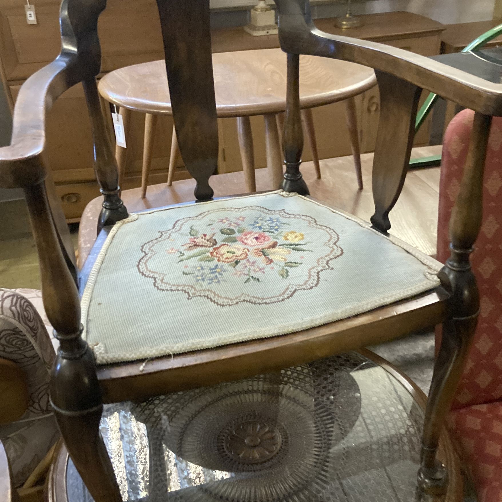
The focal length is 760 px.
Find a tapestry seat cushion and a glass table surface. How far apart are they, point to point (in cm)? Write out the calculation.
Tapestry seat cushion: pixel (240, 274), depth ≈ 103.3 cm
Glass table surface: pixel (264, 487), depth ≈ 115.4 cm
Difference across the image ≈ 32.4 cm
Depth difference = 115.4 - 103.3 = 12.1 cm
Total distance = sqrt(difference across the image^2 + depth difference^2) = sqrt(32.4^2 + 12.1^2) = 34.6 cm
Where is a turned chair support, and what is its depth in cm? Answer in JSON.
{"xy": [458, 303], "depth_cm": 99.8}
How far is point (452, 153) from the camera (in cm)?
115.4
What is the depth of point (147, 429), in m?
1.281
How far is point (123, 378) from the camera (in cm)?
89.0
